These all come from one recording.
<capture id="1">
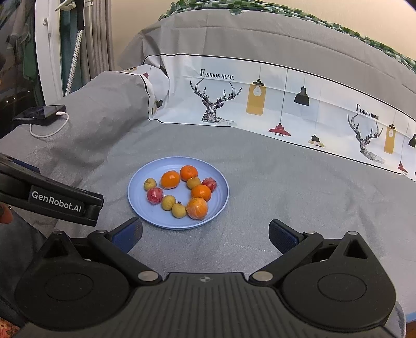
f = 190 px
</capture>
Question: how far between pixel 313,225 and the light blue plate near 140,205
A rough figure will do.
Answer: About 35 cm

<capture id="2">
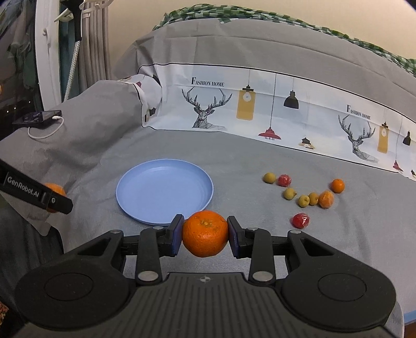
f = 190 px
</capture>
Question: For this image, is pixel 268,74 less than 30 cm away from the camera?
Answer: No

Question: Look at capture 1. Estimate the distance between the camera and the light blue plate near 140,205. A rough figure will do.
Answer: About 36 cm

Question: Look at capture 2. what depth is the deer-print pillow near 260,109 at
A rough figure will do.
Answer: About 68 cm

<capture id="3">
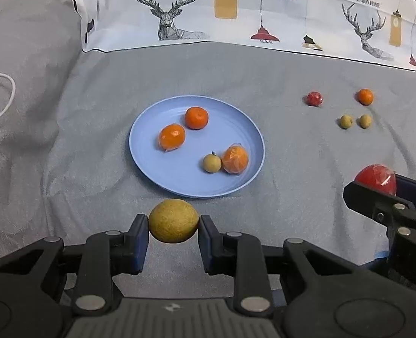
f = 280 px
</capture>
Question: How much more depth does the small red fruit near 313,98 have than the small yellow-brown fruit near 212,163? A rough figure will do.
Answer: About 13 cm

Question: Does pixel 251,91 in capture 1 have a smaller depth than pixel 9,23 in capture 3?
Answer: No

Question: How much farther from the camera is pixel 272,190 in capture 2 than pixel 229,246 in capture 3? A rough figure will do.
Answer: 33 cm

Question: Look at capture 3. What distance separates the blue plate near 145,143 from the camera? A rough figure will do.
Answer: About 42 cm

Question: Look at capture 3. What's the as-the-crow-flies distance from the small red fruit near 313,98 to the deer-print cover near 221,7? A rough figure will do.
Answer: About 36 cm

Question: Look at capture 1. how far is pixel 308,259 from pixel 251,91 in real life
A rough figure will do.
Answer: About 69 cm

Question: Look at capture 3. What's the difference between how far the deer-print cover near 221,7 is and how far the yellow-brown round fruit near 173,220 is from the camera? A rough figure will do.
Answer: About 52 cm

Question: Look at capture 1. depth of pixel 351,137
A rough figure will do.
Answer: About 60 cm

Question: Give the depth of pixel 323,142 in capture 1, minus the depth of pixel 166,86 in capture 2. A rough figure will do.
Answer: -11 cm

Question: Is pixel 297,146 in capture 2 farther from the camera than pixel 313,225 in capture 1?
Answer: Yes

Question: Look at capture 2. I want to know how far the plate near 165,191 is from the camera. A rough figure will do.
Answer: About 41 cm

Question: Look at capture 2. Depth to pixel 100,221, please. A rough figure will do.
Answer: About 33 cm

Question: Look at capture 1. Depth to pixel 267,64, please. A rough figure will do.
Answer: About 60 cm

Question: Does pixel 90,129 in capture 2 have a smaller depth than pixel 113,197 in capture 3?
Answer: No

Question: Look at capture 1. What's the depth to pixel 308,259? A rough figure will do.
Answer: About 7 cm

